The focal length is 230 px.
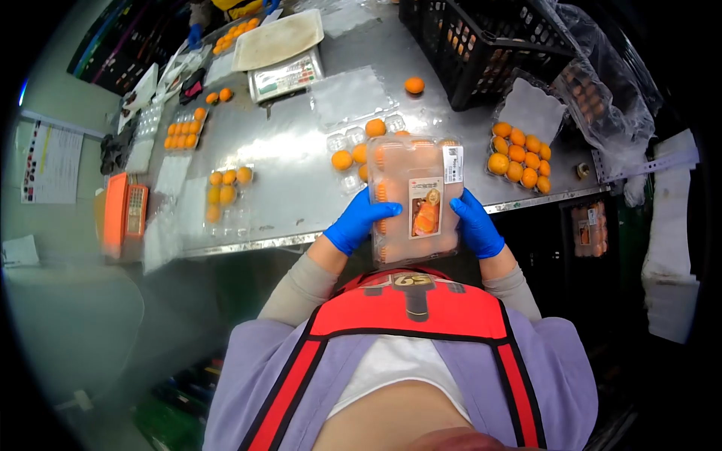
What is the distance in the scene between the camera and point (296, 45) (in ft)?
1.638

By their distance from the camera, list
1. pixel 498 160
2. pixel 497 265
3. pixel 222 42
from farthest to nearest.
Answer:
pixel 222 42 → pixel 498 160 → pixel 497 265

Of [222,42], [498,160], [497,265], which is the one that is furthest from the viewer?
[222,42]

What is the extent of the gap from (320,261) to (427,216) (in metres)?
0.186

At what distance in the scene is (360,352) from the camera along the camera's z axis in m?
0.196

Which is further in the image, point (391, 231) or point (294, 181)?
point (294, 181)

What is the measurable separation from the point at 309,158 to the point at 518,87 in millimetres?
580

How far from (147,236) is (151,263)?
120 mm

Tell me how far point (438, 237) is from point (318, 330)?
258mm

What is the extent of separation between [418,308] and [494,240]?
20.9cm

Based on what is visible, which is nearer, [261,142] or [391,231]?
[391,231]

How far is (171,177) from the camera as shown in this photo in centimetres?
63.4

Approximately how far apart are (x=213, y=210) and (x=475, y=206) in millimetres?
653

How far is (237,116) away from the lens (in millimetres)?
629

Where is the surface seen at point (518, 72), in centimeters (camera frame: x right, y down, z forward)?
(40.0, -35.7, 35.7)

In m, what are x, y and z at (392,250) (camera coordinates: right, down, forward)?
(0.067, 0.048, 0.380)

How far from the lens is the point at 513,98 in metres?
0.414

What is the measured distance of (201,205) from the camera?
0.625 m

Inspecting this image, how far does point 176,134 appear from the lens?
2.094 feet

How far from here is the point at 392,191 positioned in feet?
1.108

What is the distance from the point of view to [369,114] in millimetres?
559

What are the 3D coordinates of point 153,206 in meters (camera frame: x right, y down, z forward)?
(-0.762, -0.058, 0.645)
